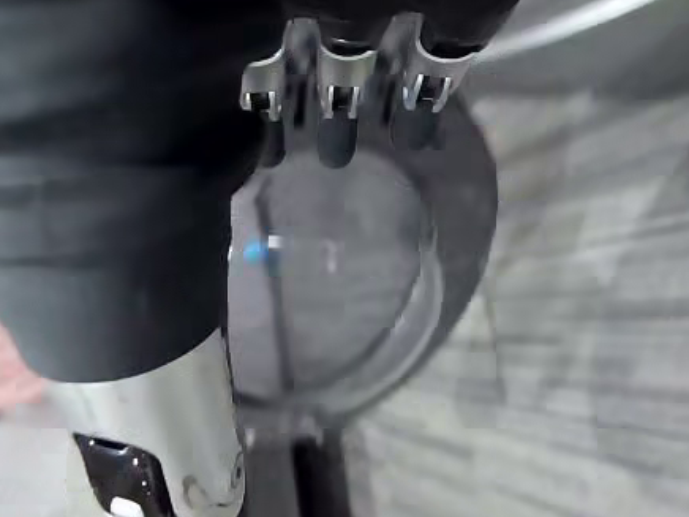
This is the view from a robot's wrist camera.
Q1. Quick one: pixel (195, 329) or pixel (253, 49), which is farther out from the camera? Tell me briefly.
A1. Between pixel (253, 49) and pixel (195, 329), the greater distance from the camera belongs to pixel (195, 329).

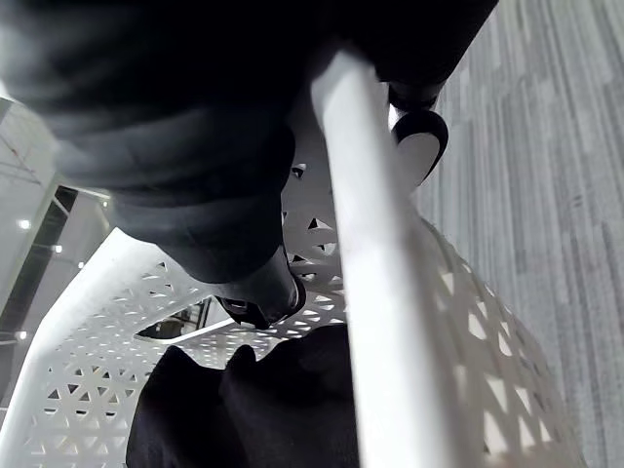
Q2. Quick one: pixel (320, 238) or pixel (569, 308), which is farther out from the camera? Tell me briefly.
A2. Between pixel (569, 308) and pixel (320, 238), the greater distance from the camera belongs to pixel (569, 308).

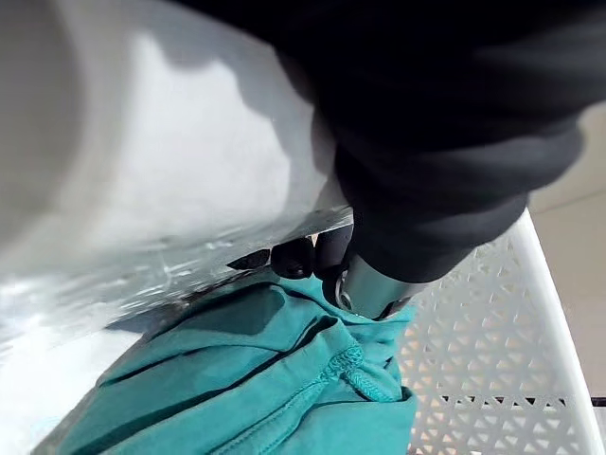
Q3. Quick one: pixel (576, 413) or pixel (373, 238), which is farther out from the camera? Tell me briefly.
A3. Between pixel (373, 238) and pixel (576, 413), the greater distance from the camera belongs to pixel (576, 413).

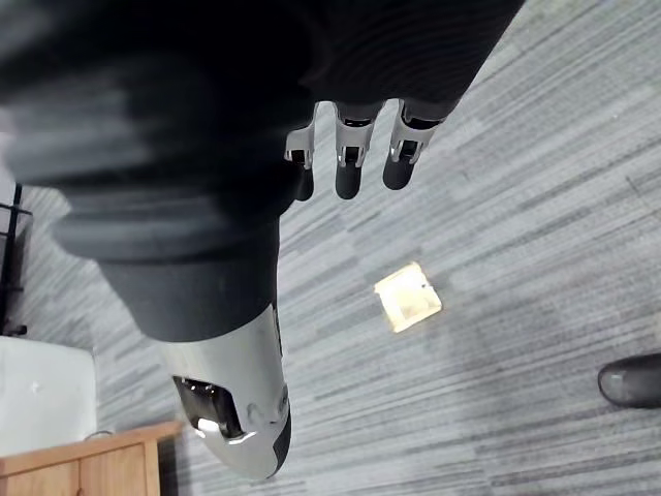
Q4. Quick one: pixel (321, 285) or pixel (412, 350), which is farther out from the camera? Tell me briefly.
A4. Between pixel (412, 350) and pixel (321, 285), the greater distance from the camera belongs to pixel (321, 285).

